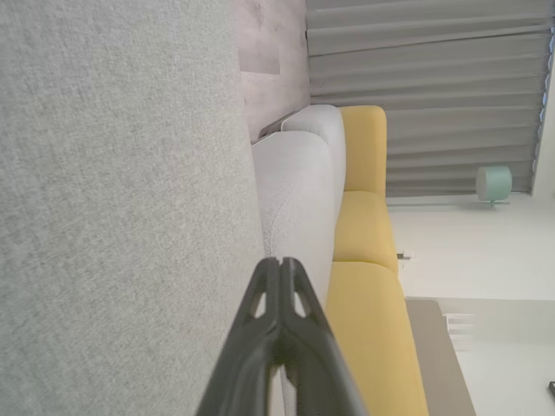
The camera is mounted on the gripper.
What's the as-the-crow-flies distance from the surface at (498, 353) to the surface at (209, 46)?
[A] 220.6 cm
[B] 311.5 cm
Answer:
[A]
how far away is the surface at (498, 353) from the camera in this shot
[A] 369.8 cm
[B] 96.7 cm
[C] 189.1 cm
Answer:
[C]
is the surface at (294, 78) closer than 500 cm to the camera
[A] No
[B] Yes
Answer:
[B]
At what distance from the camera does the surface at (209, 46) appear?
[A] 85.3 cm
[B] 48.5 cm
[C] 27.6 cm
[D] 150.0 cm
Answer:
[C]
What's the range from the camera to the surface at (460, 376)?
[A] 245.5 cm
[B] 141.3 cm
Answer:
[B]
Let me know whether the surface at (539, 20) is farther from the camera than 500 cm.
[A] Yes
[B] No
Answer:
[B]
